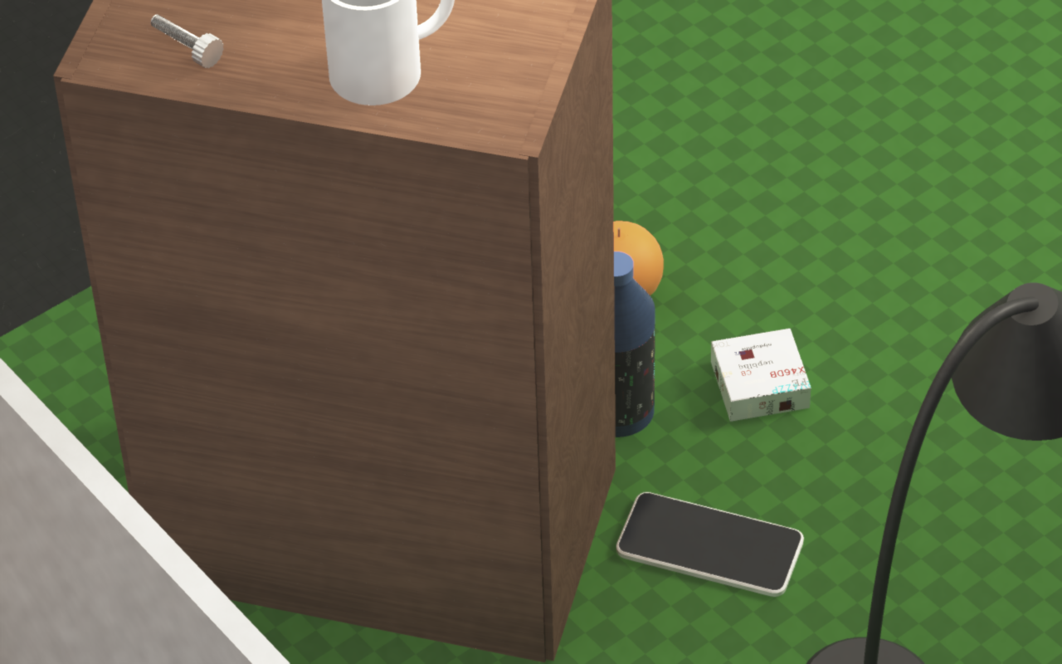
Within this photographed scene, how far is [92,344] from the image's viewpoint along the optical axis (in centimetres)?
302.8

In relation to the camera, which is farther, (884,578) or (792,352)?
(792,352)

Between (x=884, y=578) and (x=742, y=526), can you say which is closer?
(x=884, y=578)

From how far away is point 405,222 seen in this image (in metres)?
2.405

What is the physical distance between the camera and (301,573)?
108.76 inches

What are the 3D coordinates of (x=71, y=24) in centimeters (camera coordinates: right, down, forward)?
(-63.3, -42.4, 446.2)

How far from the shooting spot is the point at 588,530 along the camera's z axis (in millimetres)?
2824

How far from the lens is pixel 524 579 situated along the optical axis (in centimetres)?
268.7

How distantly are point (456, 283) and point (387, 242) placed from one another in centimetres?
6.2

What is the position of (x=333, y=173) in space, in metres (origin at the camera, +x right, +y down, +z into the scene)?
(-0.145, -0.117, 2.386)

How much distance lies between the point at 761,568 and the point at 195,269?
61.1cm

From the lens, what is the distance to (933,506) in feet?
9.418

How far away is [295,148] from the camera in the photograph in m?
2.378

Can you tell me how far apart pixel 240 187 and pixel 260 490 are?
1.179 feet

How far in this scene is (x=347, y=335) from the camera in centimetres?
251.8

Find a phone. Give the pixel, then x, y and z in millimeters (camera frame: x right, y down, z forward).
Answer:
[710,544], at (158, 186, 2838)

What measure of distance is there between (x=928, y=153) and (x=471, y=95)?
91.2cm

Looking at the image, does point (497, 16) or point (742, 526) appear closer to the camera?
point (497, 16)
